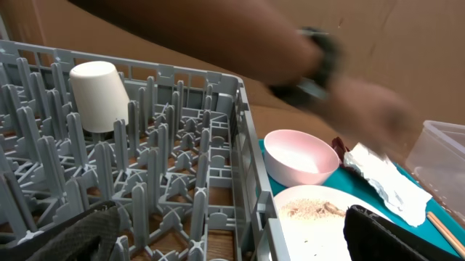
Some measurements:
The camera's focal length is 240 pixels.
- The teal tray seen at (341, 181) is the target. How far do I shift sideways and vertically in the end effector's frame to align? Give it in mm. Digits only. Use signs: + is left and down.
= [-183, 178]
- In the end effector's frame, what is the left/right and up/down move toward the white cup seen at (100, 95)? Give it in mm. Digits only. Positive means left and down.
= [180, 24]
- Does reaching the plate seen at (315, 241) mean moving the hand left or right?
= right
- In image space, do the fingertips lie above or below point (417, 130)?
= below
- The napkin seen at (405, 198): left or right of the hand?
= right
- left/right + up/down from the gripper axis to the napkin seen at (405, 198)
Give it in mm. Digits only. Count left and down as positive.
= [-261, 174]
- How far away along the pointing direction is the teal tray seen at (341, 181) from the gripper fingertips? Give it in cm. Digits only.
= 24.7
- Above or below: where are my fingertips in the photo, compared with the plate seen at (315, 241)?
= above
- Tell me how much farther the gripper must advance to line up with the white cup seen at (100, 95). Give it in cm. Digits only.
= 23.7
